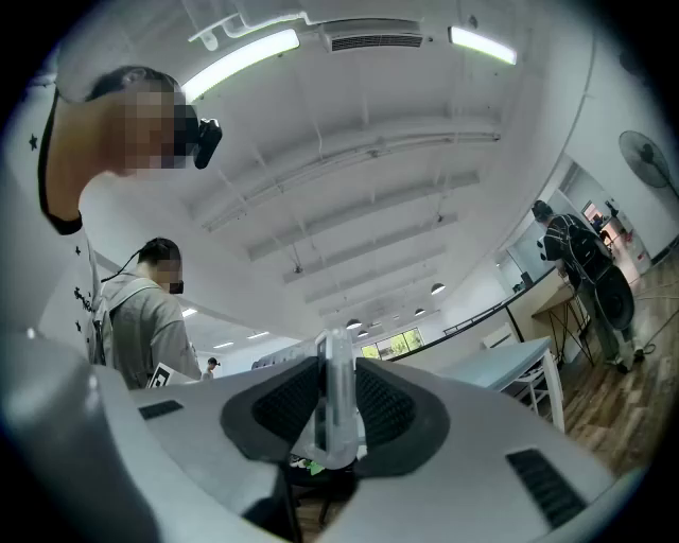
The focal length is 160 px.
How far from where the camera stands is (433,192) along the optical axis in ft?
9.337

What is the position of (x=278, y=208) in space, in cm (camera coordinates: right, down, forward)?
(-101.5, -114.5, 246.0)

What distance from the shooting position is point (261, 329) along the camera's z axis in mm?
2991

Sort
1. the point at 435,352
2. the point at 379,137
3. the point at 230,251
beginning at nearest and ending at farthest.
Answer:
1. the point at 435,352
2. the point at 379,137
3. the point at 230,251

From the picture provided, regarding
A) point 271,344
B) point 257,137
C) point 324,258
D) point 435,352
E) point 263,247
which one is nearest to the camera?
point 435,352

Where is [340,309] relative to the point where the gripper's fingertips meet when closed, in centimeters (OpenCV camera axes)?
(3.2, 124.3, 625.1)

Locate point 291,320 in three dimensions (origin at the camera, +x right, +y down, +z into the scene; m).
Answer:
(-1.249, 1.140, 3.991)

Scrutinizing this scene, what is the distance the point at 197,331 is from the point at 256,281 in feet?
11.988

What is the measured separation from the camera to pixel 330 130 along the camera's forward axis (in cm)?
161.8

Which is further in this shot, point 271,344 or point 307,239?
point 271,344

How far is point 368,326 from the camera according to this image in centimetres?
695.7

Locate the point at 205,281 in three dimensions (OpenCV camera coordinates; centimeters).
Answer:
(-189.9, 6.5, 188.6)

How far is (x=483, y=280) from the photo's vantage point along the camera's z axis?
155.51 inches

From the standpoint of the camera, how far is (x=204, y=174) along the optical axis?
150.3cm

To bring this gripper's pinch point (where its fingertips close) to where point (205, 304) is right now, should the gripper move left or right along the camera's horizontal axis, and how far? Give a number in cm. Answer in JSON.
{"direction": "left", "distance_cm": 179.9}

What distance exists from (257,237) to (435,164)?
3698mm

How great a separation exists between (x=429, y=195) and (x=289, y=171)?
9.167 feet

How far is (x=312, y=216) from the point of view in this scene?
2.849 metres

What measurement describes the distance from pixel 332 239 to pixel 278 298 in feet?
6.324

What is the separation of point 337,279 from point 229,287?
3213 mm

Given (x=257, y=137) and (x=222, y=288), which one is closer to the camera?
(x=257, y=137)

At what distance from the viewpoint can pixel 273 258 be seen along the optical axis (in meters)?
3.429

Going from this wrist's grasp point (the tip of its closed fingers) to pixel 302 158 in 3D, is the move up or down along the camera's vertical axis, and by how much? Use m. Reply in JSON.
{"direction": "up", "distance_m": 1.557}

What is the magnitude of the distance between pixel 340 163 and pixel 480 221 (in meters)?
3.930

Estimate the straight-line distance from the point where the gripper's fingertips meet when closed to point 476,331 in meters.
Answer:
1.779

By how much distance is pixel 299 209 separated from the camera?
2.626 meters

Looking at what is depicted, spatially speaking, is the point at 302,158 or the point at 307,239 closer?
the point at 302,158
